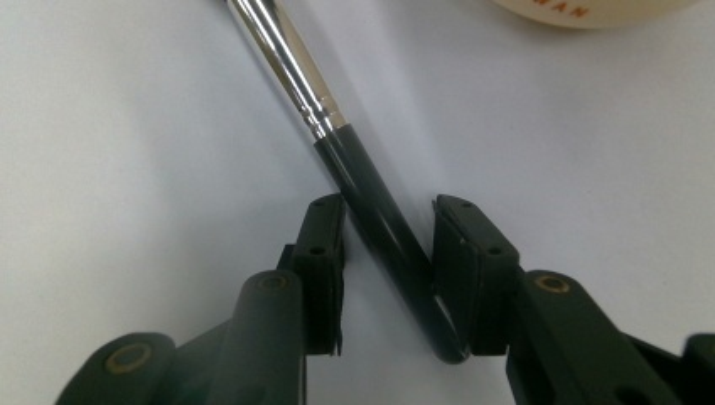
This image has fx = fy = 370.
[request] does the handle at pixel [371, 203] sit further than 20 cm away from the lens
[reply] No
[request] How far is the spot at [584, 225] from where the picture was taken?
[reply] By my estimate, the spot at [584, 225] is 11.2 cm from the camera.
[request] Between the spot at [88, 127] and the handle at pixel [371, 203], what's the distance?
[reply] The direct distance between the spot at [88, 127] and the handle at pixel [371, 203] works out to 9.1 cm.
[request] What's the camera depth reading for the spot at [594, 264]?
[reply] Relative to the camera, the spot at [594, 264] sits at a depth of 11.3 cm.
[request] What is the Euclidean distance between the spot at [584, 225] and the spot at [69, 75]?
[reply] The vector from the spot at [584, 225] to the spot at [69, 75] has a length of 16.2 cm.
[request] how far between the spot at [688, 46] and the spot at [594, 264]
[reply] The real-world distance between the spot at [688, 46] and the spot at [594, 264] is approximately 7.0 cm.
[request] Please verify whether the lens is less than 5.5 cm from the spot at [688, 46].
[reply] No
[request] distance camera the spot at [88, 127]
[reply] The spot at [88, 127] is at a depth of 11.0 cm.
